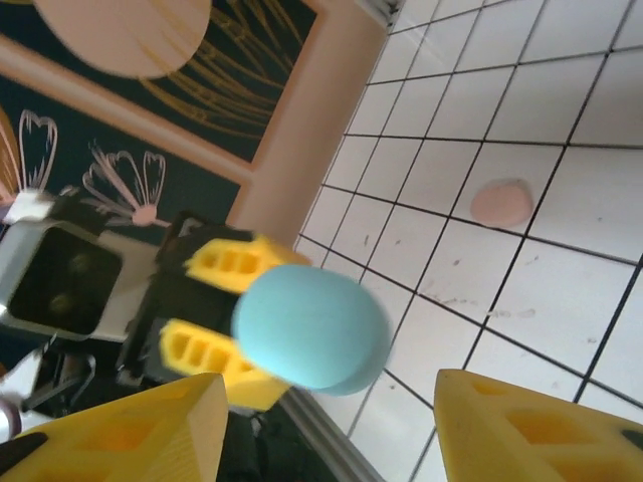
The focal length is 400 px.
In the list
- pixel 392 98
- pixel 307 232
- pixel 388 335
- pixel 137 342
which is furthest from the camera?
pixel 307 232

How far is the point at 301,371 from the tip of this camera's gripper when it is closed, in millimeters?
41

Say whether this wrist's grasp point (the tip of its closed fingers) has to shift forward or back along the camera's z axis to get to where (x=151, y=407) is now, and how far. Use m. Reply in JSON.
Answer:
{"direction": "back", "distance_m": 0.020}

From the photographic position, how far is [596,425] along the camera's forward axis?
0.210 ft

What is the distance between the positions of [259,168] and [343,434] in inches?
18.85

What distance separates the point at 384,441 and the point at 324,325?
37.7cm

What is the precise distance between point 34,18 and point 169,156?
24.6 cm

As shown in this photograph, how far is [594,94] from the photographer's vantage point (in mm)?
388

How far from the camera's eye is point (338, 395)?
0.131m

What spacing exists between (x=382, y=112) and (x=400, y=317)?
0.354 meters

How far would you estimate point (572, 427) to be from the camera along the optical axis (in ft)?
0.216

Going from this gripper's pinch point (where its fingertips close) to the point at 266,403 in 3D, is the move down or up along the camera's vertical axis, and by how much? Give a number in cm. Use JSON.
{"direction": "down", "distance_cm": 3.1}

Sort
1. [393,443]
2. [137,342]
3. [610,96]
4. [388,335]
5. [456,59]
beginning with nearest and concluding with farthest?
[388,335]
[137,342]
[610,96]
[393,443]
[456,59]

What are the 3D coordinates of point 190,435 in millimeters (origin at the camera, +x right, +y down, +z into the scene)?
(-24, 35, 72)

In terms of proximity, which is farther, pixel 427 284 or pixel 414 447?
pixel 427 284

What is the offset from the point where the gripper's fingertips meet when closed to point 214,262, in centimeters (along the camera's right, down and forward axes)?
(-5.1, -2.6, 9.0)

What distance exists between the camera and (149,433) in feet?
0.214

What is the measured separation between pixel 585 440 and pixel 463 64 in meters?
0.580

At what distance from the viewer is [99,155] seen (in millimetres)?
613

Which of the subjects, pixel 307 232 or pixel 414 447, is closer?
pixel 414 447

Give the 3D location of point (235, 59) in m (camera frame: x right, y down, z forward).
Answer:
(-0.148, -0.321, 0.683)

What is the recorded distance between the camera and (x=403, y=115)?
610 millimetres

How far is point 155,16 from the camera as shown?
61.1cm

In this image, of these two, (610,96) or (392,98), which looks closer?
(610,96)

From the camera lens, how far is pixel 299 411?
566 mm

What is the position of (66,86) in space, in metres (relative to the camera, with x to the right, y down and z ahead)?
(-0.372, -0.231, 0.574)

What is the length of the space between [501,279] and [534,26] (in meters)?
0.314
